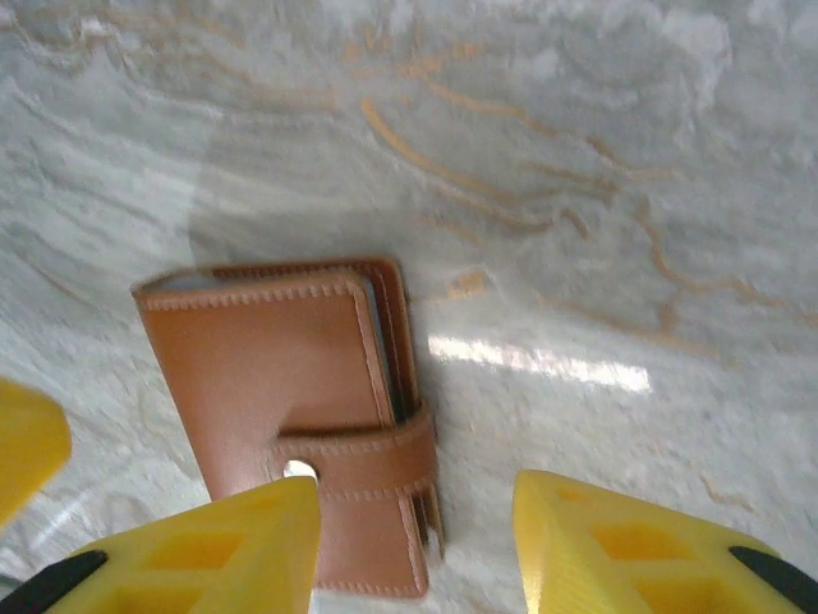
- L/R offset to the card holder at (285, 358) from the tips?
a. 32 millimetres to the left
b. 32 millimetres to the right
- a.
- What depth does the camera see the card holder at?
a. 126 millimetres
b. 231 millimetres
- a.
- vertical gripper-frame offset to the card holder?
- 7 millimetres up
